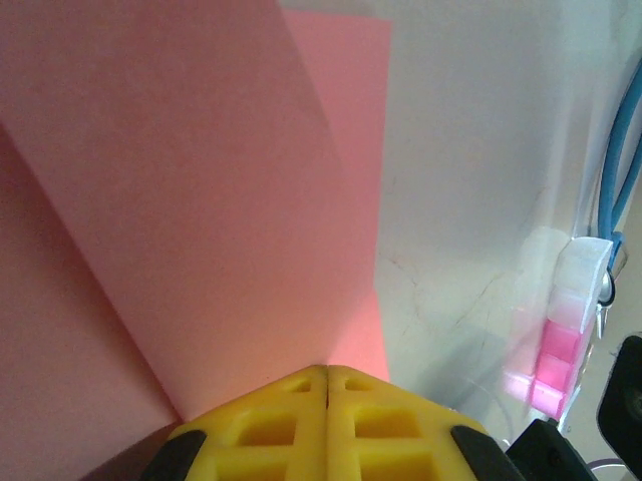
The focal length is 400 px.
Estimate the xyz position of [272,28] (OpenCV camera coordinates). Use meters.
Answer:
(-0.008, -0.034, 0.062)

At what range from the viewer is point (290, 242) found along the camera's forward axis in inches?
3.05

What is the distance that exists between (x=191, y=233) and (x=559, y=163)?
0.206 meters

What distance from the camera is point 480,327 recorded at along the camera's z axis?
17.9 cm

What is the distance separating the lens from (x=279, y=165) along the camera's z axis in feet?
0.232

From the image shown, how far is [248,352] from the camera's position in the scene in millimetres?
77

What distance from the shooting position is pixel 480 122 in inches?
4.93

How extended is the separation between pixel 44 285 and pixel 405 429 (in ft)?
0.201

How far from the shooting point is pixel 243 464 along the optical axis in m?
0.058

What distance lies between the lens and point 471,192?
134 millimetres

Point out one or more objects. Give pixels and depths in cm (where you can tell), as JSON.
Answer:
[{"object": "paper", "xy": [201, 200], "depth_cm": 6.1}, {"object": "blue cable", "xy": [614, 151]}]

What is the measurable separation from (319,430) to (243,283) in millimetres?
28

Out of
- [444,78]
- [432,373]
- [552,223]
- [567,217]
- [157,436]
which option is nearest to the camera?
[157,436]

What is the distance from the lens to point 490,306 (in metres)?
0.180

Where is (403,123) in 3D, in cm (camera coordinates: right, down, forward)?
(2.0, -2.8, 9.5)

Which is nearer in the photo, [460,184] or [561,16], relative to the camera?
[460,184]

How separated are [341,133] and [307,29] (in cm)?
2.0
